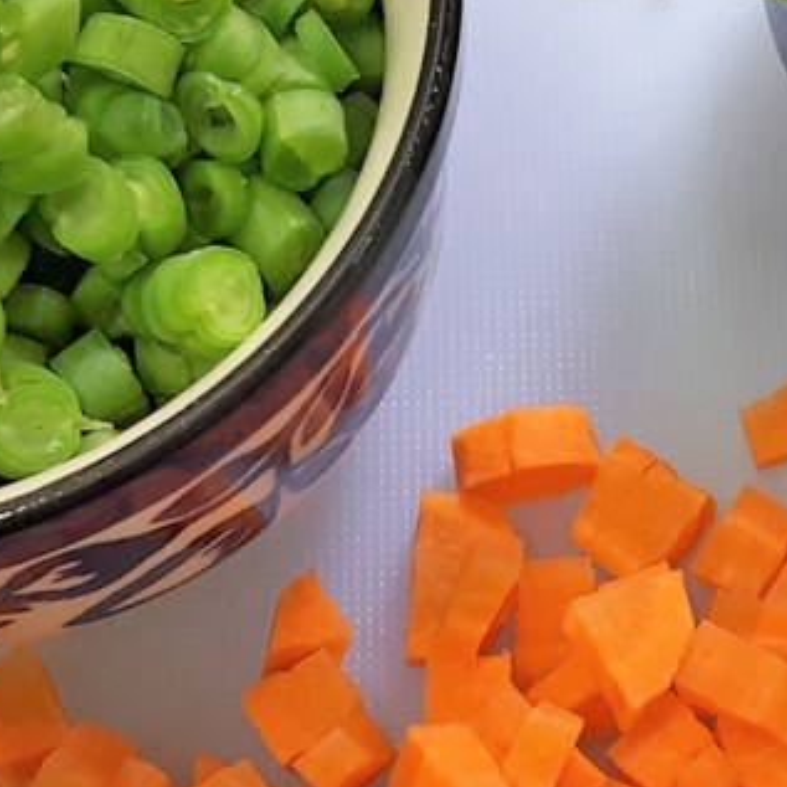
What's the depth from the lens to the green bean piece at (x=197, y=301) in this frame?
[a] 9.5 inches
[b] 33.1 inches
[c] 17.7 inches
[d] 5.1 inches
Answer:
a
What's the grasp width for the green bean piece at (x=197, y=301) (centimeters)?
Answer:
0.9 centimeters
